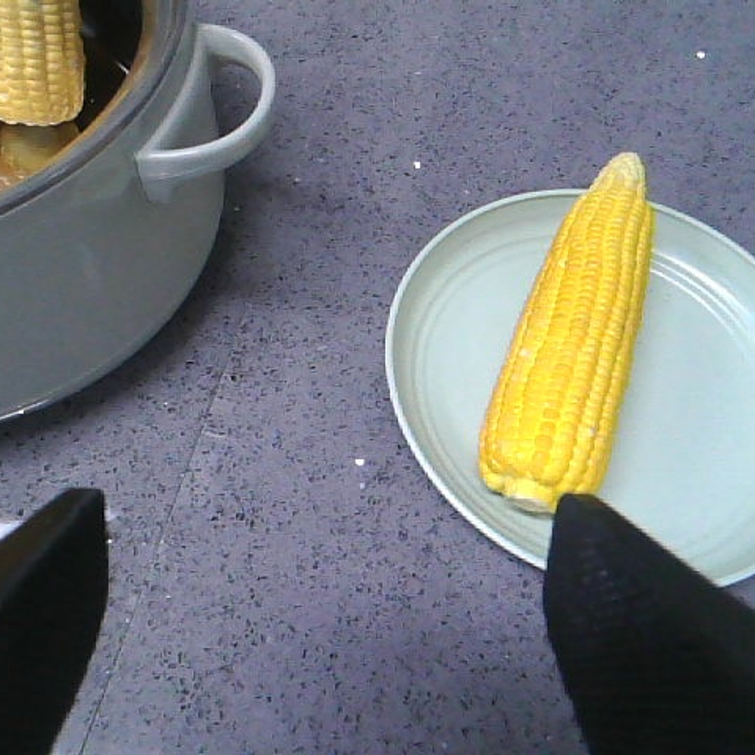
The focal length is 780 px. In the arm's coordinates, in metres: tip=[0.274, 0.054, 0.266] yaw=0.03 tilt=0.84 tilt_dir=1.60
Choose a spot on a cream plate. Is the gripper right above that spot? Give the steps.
Cream plate: pixel (724, 467)
Where the gripper would land: (322, 673)
Offset right in the picture ≈ 0.173 m
Offset up in the picture ≈ 0.085 m
Picture right, in the arm's axes = (cos(yaw), sin(yaw)) = (cos(0.03), sin(0.03)) = (1.000, 0.030)
Picture up, in the arm's axes = (-sin(yaw), cos(yaw)) = (-0.030, 1.000)
Move = offset right * picture right + offset up * picture up = 0.173 * (1.000, 0.030) + 0.085 * (-0.030, 1.000) = (0.170, 0.090) m
Target = tip + move = (0.274, 0.054) + (0.170, 0.090) = (0.444, 0.144) m
Length of the move = sqrt(0.170^2 + 0.090^2) = 0.192 m
Lined up (within 0.02 m)? 0.192 >= 0.02, so no
